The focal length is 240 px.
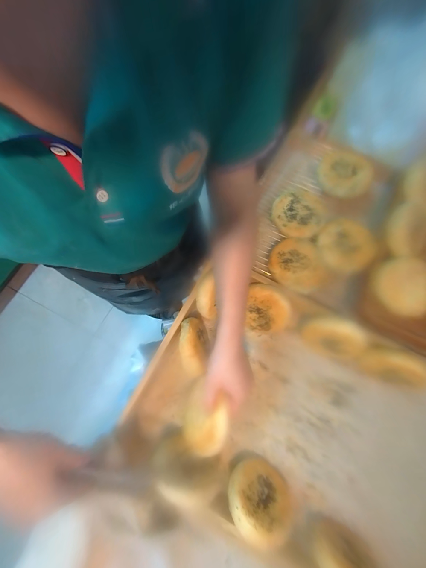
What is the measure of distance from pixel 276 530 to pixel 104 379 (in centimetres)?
112.8

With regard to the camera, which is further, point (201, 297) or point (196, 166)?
point (201, 297)

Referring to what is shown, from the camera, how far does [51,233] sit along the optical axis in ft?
0.66

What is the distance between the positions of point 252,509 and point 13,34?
56.2cm

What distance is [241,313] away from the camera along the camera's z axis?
0.35 meters

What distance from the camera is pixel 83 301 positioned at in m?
1.37

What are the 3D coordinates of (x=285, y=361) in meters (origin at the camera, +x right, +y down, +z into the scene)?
(0.151, 0.162, 0.495)

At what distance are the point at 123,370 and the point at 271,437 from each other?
3.365 ft

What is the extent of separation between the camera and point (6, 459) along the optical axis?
24.3 centimetres

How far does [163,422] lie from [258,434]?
18.8 cm

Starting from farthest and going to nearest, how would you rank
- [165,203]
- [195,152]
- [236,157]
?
1. [236,157]
2. [165,203]
3. [195,152]

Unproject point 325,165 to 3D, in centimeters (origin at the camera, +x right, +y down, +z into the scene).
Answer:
(26.7, -28.4, 56.6)

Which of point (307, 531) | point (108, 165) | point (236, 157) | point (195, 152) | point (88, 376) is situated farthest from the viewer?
point (88, 376)

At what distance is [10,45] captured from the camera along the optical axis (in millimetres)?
132

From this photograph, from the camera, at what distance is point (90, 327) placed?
1.34 metres

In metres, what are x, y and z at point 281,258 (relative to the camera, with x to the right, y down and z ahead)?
(0.140, -0.052, 0.488)

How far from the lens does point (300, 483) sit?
0.45m

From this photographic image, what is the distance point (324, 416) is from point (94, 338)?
123.9 cm

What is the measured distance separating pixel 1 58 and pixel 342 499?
27.89 inches

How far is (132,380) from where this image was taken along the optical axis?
126.7 cm

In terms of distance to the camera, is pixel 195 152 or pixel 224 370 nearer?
pixel 195 152

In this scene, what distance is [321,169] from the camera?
1.861ft

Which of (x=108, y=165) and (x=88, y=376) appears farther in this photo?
(x=88, y=376)
